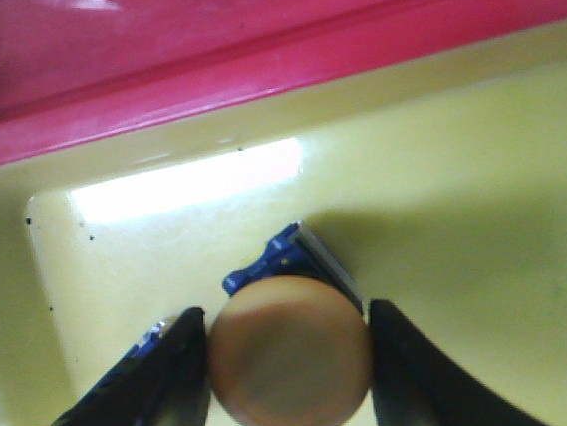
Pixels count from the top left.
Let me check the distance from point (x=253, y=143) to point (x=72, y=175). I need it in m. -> 0.073 meters.
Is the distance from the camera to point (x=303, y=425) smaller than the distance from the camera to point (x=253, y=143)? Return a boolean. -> True
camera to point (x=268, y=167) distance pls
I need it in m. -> 0.188 meters.
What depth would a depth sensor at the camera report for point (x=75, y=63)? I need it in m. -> 0.192 meters.
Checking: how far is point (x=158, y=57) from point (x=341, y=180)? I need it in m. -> 0.083 meters.
